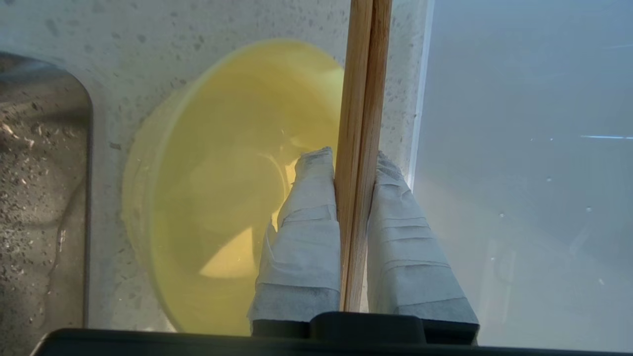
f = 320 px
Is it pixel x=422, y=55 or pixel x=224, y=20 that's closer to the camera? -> pixel x=224, y=20
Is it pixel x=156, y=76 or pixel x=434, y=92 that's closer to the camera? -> pixel x=156, y=76
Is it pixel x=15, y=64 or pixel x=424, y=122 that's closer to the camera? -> pixel x=15, y=64
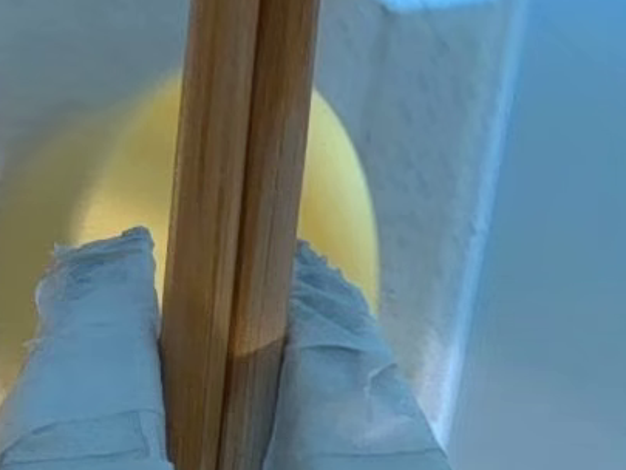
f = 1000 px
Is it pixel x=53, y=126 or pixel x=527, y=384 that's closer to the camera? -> pixel x=53, y=126
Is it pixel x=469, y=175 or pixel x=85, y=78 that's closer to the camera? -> pixel x=85, y=78
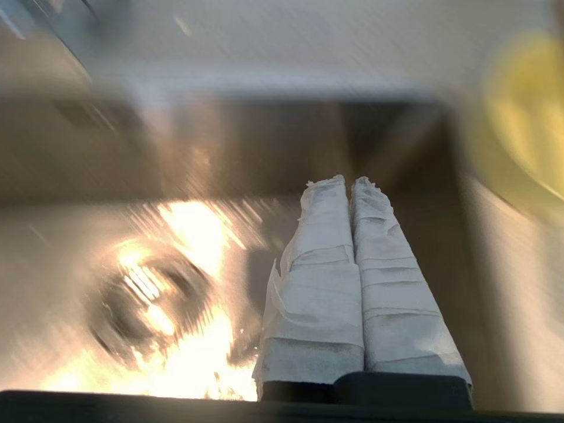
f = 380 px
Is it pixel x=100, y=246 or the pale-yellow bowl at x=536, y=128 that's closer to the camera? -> the pale-yellow bowl at x=536, y=128
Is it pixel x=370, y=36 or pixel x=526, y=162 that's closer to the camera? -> pixel x=526, y=162
